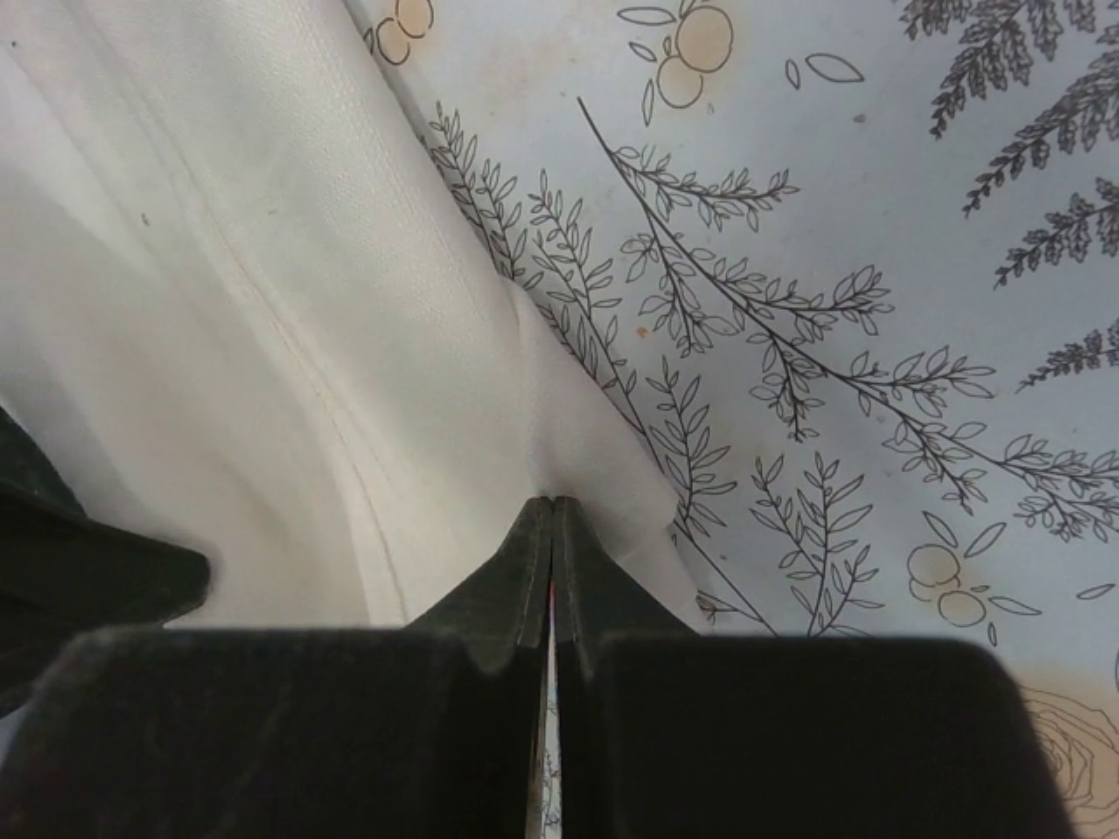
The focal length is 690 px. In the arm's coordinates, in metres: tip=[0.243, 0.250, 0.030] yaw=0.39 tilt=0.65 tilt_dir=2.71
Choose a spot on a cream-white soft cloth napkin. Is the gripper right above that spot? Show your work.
Cream-white soft cloth napkin: pixel (270, 357)
Where the gripper would land: (588, 481)
Gap right in the image ≈ -0.089 m
Gap up in the image ≈ 0.020 m
Image right, in the arm's axes = (cos(yaw), sin(yaw)) = (cos(0.39), sin(0.39)) = (0.925, 0.380)
Image up, in the arm's axes = (-sin(yaw), cos(yaw)) = (-0.380, 0.925)
Move = gap right × image right + gap up × image up = -0.089 × (0.925, 0.380) + 0.020 × (-0.380, 0.925) = (-0.090, -0.015) m
Goal = tip + move = (0.243, 0.250) + (-0.090, -0.015) = (0.153, 0.235) m
Distance to move = √((-0.090)² + (-0.015)²) = 0.091 m
Lined up (within 0.02 m)? 0.091 ≥ 0.02, so no
